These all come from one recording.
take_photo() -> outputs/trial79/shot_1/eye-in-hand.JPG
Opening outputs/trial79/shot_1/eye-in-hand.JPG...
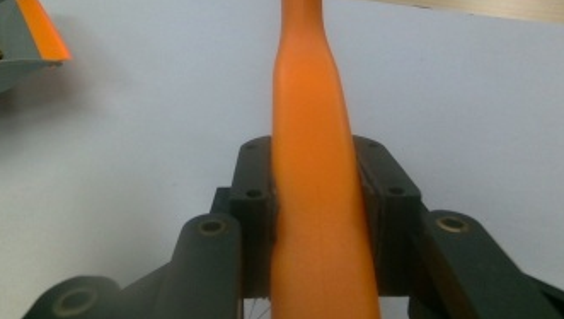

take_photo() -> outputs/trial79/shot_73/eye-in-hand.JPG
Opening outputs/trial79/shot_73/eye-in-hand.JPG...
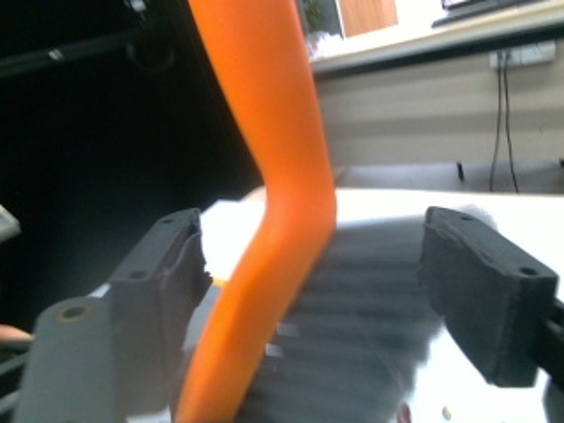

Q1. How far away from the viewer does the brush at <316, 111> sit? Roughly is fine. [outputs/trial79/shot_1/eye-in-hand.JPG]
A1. roughly 11 cm

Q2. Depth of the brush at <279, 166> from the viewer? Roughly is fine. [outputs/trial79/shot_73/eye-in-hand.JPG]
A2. roughly 8 cm

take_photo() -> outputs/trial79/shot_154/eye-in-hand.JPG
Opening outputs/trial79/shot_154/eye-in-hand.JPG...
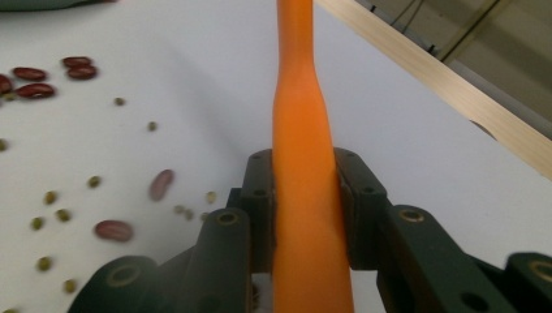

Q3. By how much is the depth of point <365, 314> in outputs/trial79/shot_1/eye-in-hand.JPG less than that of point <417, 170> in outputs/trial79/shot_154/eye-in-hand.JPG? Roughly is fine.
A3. 13 cm

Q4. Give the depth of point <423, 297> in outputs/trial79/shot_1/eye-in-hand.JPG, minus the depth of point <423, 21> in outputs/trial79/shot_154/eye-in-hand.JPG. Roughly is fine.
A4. -106 cm

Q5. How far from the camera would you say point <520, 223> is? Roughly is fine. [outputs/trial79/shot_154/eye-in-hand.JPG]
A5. roughly 20 cm

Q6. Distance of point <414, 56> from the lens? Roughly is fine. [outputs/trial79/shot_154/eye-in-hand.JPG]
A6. roughly 32 cm

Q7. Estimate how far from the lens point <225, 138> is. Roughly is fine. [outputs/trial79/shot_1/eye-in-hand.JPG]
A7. roughly 24 cm

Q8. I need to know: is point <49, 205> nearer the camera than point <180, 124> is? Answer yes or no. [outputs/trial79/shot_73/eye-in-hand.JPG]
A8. yes

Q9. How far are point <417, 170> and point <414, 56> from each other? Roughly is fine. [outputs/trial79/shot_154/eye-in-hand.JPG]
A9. roughly 18 cm

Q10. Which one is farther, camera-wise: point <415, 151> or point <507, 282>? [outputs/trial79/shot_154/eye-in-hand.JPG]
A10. point <415, 151>

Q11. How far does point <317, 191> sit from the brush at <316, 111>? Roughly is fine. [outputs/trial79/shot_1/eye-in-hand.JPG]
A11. roughly 3 cm

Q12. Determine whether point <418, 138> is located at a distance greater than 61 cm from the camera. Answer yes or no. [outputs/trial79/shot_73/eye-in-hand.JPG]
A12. yes

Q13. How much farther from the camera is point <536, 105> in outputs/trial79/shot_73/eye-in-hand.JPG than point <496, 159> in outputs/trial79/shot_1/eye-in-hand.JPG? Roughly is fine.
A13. 99 cm

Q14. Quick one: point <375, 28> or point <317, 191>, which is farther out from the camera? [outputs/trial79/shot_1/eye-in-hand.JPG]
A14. point <375, 28>

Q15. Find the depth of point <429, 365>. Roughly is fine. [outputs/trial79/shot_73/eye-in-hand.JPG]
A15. roughly 27 cm

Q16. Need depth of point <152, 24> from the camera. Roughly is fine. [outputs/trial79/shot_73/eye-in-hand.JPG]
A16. roughly 133 cm

